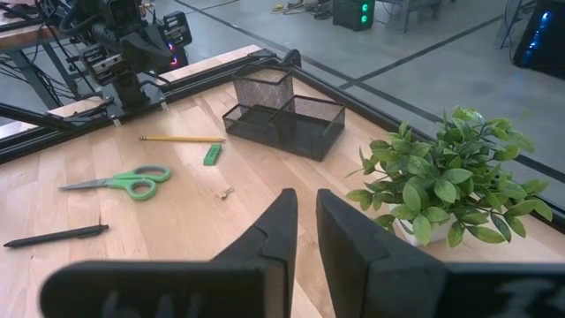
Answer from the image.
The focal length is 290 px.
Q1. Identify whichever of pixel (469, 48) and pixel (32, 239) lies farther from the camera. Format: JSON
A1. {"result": "pixel (469, 48)"}

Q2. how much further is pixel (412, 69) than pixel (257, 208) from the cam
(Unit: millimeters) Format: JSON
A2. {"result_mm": 2054}

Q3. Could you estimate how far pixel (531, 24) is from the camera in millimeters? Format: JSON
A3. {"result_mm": 2174}

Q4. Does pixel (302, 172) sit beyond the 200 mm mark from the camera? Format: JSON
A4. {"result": true}

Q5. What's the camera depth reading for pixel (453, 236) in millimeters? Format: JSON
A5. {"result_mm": 263}

